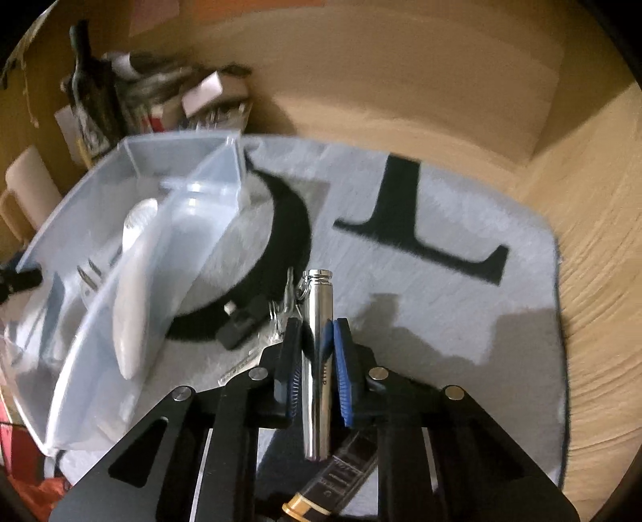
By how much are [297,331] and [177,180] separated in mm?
223

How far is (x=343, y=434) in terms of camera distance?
11.9 cm

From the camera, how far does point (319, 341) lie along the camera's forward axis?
0.110 meters

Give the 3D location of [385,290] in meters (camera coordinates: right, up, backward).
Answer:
(0.053, -0.017, -0.178)

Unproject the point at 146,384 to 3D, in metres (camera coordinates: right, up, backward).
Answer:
(-0.118, -0.082, -0.130)

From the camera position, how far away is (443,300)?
17.2 cm

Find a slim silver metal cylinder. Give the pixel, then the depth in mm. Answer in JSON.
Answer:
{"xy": [317, 361], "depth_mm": 108}

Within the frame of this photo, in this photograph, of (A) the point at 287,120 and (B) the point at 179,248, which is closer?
(B) the point at 179,248

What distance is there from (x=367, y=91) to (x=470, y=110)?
0.142m

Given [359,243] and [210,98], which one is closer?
[359,243]

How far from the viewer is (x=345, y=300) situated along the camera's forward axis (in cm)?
17.3

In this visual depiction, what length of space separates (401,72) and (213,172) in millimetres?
263

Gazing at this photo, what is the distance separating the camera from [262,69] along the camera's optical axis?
0.271m

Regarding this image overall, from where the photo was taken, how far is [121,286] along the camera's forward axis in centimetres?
14.3

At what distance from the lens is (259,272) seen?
18.6cm

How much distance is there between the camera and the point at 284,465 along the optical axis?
10.8cm

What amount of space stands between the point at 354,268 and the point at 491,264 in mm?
136

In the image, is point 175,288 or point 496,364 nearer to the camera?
point 496,364
